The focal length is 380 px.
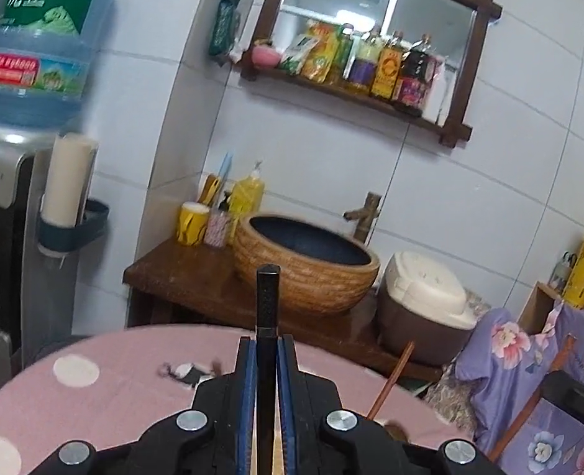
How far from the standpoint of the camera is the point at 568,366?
89.1cm

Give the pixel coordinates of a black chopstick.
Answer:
(266, 393)

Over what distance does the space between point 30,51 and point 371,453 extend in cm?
81.2

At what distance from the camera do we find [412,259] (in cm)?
92.5

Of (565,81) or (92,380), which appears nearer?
(92,380)

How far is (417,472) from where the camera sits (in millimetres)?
63

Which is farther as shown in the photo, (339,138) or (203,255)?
(339,138)

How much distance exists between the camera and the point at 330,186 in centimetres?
121.1

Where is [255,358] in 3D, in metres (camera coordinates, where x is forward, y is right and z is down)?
(0.105, -0.010, 0.035)

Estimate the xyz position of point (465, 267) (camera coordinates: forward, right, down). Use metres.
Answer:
(1.247, 0.615, 0.100)

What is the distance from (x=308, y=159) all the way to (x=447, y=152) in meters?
0.460

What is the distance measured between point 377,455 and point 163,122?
33.45 inches

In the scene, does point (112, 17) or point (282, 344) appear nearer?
point (282, 344)

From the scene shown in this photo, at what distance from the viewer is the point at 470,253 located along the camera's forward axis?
4.047 feet

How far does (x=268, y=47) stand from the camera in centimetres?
102.2

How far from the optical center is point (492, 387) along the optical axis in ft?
2.544

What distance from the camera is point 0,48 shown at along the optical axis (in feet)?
1.709

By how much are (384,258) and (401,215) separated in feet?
0.508
